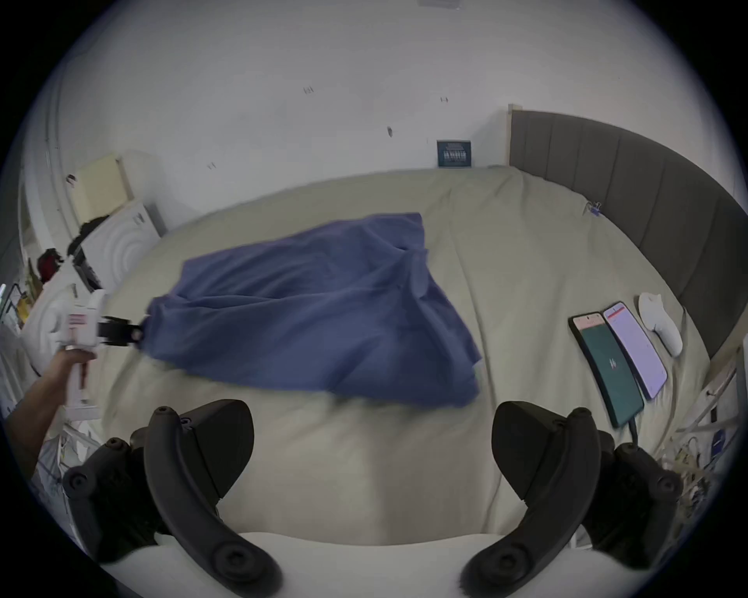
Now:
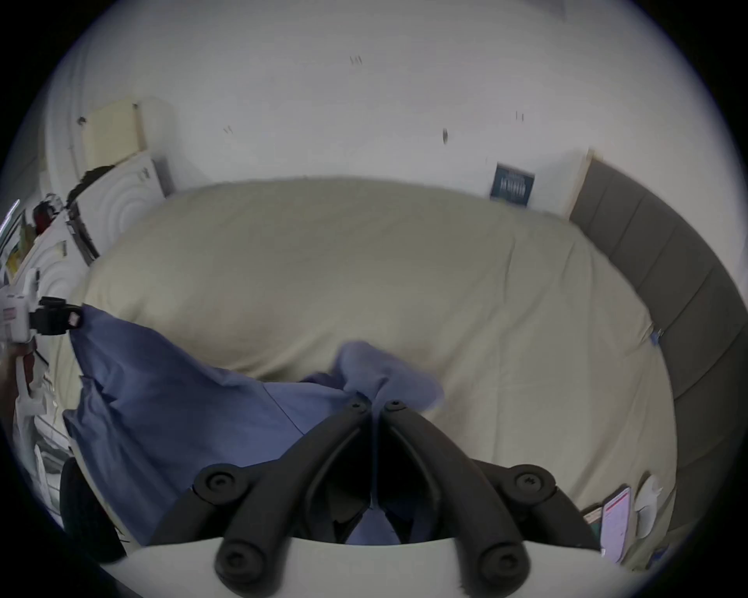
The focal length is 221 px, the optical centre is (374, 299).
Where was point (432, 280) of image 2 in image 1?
[396, 212]
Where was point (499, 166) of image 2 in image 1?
[439, 142]
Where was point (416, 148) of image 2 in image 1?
[369, 145]
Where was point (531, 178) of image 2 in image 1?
[467, 143]
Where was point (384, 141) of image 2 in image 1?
[342, 146]
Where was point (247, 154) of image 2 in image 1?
[232, 183]
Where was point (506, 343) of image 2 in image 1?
[455, 227]
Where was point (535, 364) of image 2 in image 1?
[480, 233]
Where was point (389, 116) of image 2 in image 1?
[342, 126]
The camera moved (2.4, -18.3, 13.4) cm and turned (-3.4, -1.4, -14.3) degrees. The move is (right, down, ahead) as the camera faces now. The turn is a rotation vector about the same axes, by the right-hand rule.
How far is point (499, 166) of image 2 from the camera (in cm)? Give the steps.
Match in image 1: (439, 142)
Lens distortion: too large to triangulate
Depth by eye ≈ 66.7 cm
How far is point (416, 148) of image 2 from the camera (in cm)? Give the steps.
Match in image 1: (369, 145)
Lens distortion: too large to triangulate
Depth by eye ≈ 69.8 cm
